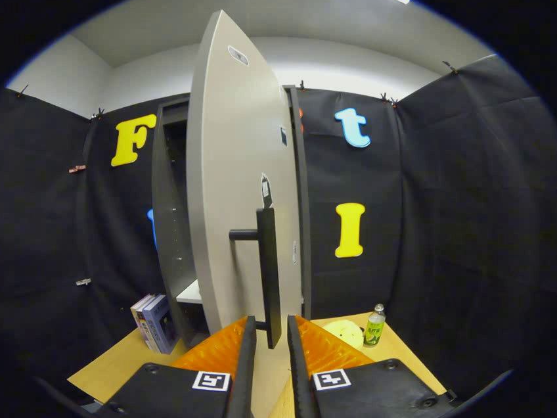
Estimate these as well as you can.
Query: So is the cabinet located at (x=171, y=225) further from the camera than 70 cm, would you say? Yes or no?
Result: No
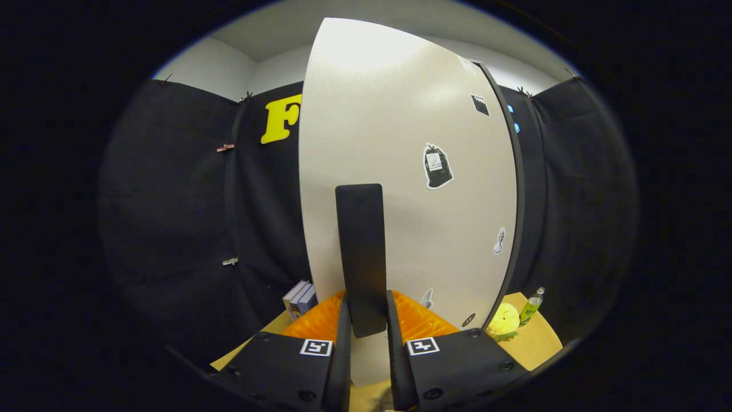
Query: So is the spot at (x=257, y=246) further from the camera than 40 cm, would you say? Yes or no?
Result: Yes
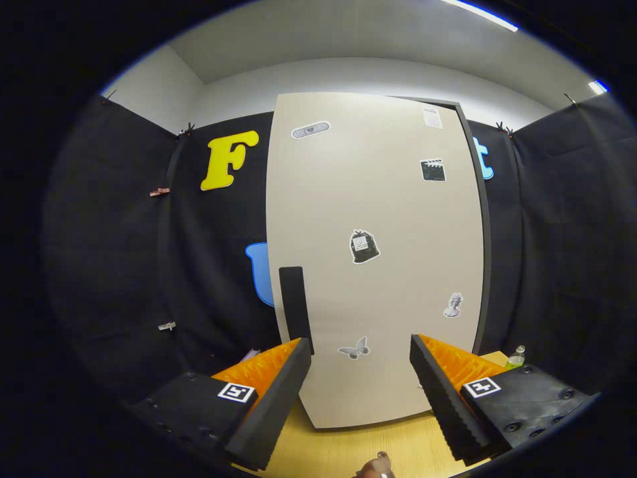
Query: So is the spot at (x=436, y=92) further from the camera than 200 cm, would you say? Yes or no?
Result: No
